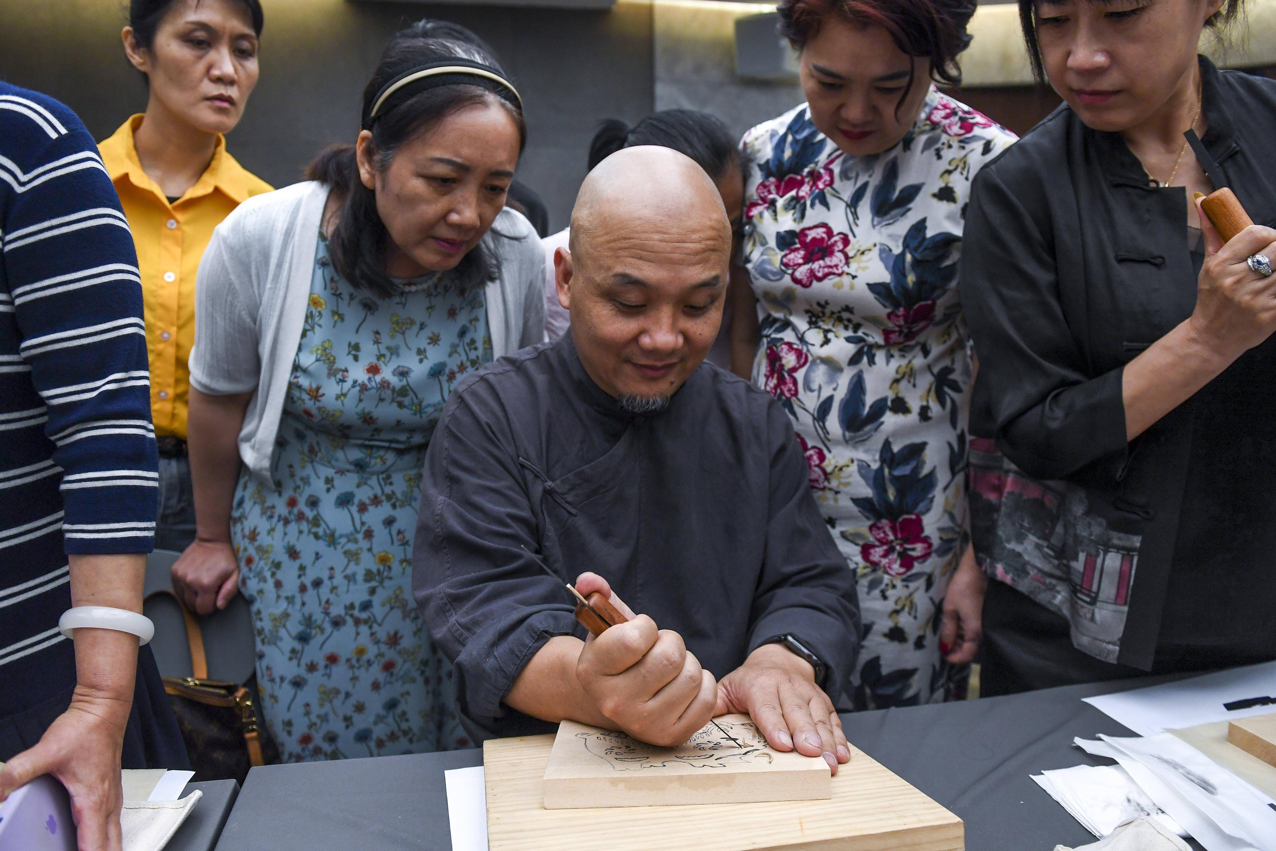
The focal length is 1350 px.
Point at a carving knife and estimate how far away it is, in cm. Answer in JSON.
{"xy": [603, 620], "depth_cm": 108.5}
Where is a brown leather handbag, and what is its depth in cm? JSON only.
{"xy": [216, 716], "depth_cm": 152.9}
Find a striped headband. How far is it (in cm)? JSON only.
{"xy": [439, 73], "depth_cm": 149.0}
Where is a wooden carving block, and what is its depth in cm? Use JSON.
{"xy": [678, 768], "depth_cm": 110.3}
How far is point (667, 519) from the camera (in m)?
1.413
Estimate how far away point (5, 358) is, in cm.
111.5
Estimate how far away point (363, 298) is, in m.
1.569
